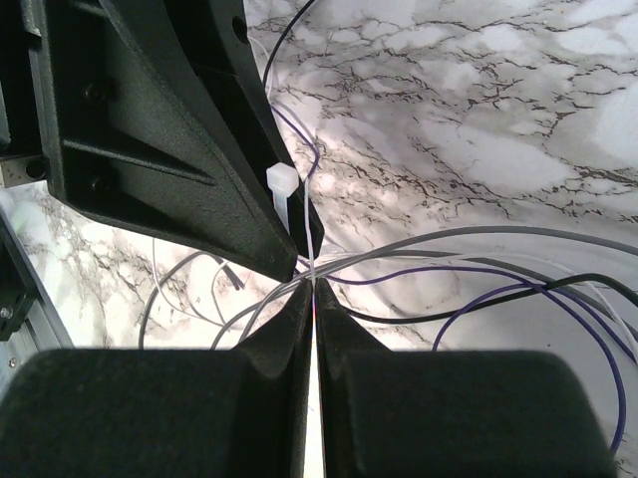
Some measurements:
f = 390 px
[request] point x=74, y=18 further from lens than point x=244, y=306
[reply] No.
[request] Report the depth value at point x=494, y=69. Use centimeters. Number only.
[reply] 19.7
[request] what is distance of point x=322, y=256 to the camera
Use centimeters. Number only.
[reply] 22.9
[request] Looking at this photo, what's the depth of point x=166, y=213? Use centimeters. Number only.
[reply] 12.9
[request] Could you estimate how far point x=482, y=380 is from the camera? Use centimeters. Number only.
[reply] 3.2
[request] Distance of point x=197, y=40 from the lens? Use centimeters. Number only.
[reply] 12.5
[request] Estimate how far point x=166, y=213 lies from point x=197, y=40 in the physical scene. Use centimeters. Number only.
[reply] 5.7
